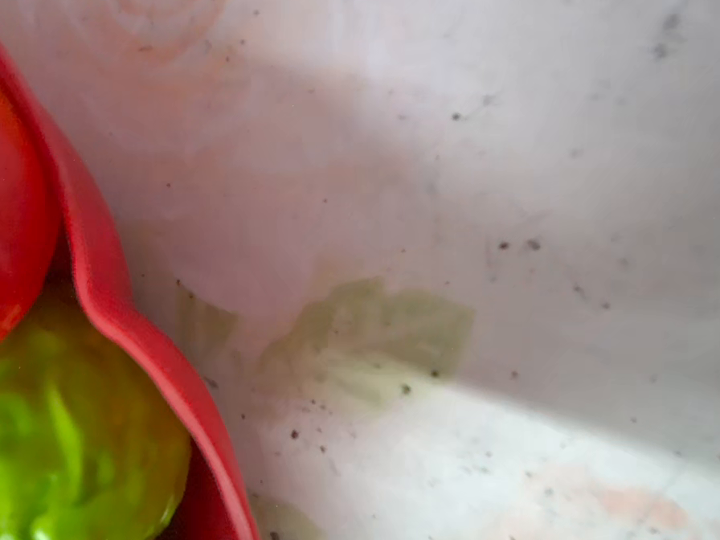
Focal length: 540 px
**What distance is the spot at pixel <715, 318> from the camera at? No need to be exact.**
Somewhere near 4 in.

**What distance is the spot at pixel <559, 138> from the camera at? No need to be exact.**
Somewhere near 4 in.

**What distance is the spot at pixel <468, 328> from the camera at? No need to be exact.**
Somewhere near 4 in.

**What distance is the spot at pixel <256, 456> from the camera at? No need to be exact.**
Somewhere near 6 in.

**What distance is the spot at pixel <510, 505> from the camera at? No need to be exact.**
Somewhere near 5 in.

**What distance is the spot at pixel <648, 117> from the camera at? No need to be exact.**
Somewhere near 4 in.

